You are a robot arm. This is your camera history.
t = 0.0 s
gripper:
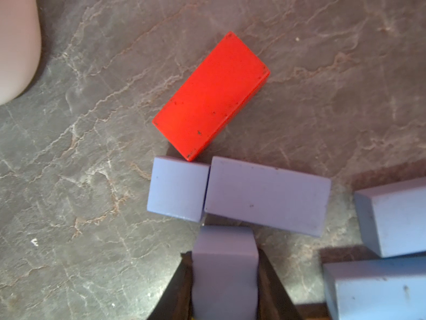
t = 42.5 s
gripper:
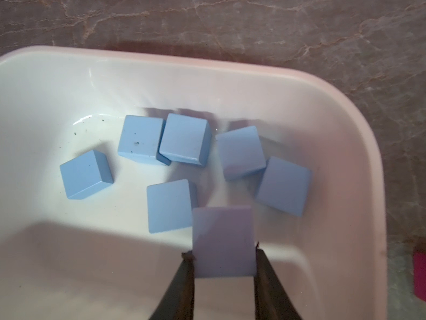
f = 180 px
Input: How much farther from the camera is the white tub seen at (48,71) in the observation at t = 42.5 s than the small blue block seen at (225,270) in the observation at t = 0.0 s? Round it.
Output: 4 centimeters
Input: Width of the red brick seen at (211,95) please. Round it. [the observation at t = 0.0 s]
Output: 3 centimeters
